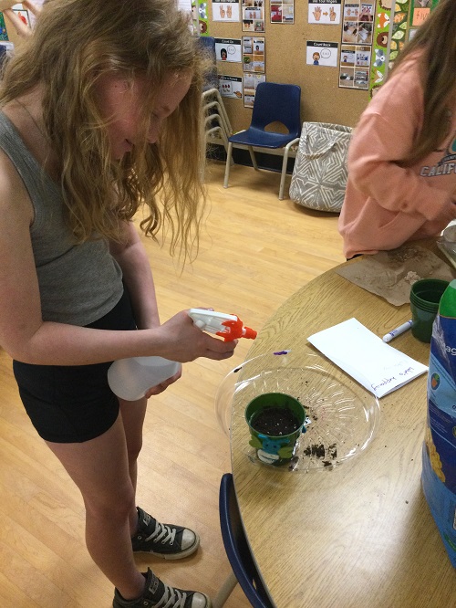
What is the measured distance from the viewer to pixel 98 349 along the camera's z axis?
2.73 ft

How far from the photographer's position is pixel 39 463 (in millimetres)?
1853

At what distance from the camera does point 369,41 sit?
340 centimetres

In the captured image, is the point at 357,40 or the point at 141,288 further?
the point at 357,40

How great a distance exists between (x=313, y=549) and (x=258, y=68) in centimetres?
396

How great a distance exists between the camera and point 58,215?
0.81m

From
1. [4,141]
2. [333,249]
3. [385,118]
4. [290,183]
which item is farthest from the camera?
[290,183]

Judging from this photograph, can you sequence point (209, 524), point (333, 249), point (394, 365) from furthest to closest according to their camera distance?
point (333, 249) > point (209, 524) > point (394, 365)

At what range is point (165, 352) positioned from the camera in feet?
2.83

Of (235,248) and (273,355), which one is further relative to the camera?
(235,248)

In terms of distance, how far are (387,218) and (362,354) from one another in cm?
50

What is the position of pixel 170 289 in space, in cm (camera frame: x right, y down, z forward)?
(-32, -8, 281)

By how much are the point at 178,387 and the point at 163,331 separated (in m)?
1.35

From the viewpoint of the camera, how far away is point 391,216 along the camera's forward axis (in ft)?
4.53

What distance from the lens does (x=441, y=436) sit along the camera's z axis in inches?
24.3

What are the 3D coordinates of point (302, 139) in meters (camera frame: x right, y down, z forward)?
(0.53, -1.18, 3.61)

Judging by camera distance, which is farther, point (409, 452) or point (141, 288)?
point (141, 288)

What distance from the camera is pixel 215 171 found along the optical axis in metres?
4.48

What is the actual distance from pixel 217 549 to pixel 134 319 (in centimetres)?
83

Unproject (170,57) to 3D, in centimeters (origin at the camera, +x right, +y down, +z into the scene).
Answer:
(-9, -37, 76)

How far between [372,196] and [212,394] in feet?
3.65

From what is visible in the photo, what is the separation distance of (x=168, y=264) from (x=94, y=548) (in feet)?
6.91

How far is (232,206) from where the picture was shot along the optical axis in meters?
3.80
